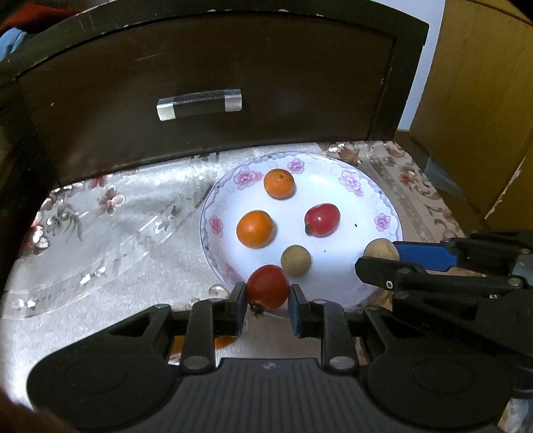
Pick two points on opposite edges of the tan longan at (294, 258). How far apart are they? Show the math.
Real size ~ 2.6 cm
Endpoints: (287, 247), (305, 274)
Apparent size = sqrt((305 - 287)**2 + (274 - 247)**2) = 32 px
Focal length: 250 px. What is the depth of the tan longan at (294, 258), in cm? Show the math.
Distance from the camera = focal length * real size / apparent size = 250 * 2.6 / 32 = 20.3 cm
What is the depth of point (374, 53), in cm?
21.6
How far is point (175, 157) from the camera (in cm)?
28.5
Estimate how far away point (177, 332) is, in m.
0.090
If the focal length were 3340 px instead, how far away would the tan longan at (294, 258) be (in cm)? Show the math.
Distance from the camera = focal length * real size / apparent size = 3340 * 2.6 / 32 = 271.4 cm
